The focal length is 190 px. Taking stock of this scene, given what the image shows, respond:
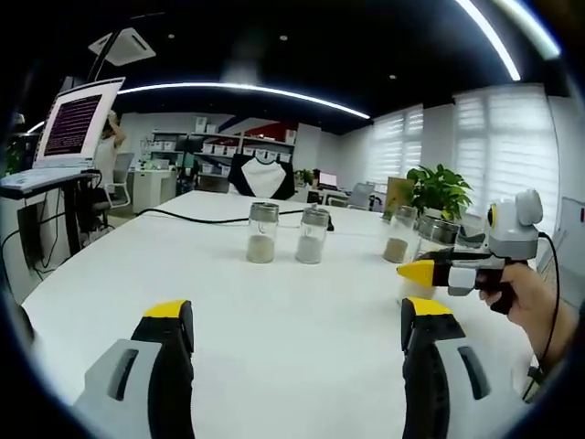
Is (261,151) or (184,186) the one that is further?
(261,151)

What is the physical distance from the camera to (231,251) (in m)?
0.31

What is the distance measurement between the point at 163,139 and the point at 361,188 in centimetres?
501.8

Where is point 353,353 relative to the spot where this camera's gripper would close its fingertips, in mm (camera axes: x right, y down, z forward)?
(50, 68, 9)

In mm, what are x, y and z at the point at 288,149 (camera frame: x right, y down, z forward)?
(-272, -1765, 4755)

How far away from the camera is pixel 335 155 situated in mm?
5064

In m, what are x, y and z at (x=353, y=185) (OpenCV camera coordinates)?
(1.297, -0.785, 4.441)

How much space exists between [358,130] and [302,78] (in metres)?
2.13

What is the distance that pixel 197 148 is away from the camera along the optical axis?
3.10 metres

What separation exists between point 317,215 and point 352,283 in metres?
0.12

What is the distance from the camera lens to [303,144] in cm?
483.5

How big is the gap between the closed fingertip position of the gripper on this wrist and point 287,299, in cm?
9.5

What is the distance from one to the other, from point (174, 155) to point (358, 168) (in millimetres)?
4644

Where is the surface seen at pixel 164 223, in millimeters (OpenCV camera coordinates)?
(-310, 13, 369)

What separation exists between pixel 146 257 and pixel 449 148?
3056 millimetres

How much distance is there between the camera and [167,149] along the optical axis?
387.7cm

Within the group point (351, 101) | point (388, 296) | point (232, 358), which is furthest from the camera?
point (351, 101)

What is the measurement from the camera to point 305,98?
3.16m

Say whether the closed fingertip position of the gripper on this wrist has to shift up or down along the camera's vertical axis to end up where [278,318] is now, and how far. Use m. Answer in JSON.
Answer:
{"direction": "down", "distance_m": 0.049}

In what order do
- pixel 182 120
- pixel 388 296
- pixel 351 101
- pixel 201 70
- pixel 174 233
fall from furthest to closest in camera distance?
1. pixel 182 120
2. pixel 351 101
3. pixel 201 70
4. pixel 174 233
5. pixel 388 296

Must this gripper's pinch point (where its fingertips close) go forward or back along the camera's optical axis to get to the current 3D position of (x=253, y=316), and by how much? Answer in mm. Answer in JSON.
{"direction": "forward", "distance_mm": 43}

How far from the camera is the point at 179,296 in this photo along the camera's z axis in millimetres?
165

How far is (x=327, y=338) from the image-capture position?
15.2cm

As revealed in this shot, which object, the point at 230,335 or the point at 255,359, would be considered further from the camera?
the point at 230,335

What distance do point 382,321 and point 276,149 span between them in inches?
193.98

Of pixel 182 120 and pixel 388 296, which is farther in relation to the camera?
pixel 182 120

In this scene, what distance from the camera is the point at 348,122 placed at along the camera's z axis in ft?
14.86
